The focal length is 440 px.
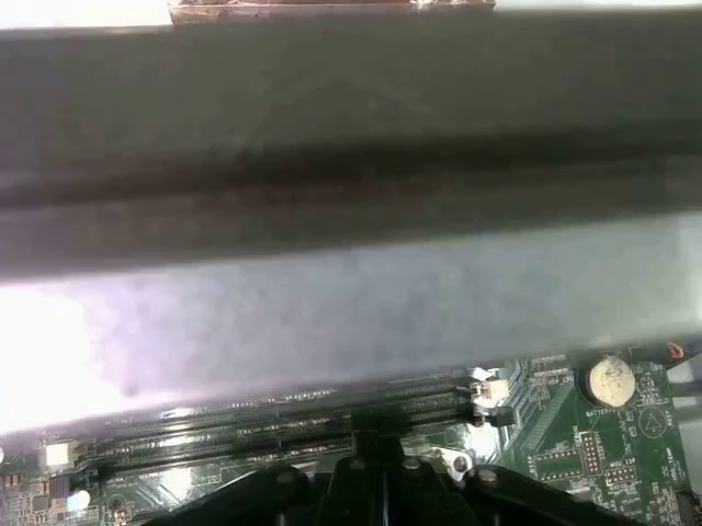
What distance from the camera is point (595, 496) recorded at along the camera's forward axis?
17.3 centimetres

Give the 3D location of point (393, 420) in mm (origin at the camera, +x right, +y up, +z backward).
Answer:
(16, -59, -167)

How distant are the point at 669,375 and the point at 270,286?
0.216 metres

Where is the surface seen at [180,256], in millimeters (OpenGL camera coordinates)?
(-24, 2, -60)

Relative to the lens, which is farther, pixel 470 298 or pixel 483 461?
pixel 483 461

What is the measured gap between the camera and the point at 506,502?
0.089m

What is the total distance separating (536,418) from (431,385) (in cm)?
4.6

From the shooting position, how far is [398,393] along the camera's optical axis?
0.553 feet

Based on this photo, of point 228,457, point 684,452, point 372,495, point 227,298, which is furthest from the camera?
point 684,452

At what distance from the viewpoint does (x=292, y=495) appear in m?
0.092

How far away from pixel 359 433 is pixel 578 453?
9.1cm

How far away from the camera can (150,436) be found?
0.156 metres

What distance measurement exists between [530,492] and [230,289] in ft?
0.252

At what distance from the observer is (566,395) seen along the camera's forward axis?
6.99 inches

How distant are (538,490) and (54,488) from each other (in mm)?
144

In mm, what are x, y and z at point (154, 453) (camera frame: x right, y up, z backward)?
(-72, -67, -156)

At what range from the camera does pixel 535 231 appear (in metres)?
0.066

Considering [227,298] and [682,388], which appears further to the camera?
[682,388]

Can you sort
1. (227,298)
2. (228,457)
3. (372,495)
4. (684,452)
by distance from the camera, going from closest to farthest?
(227,298)
(372,495)
(228,457)
(684,452)

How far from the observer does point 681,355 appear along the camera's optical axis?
0.537 feet

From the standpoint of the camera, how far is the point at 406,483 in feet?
0.312

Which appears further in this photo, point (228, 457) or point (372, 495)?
point (228, 457)

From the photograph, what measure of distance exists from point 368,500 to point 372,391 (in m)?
0.080
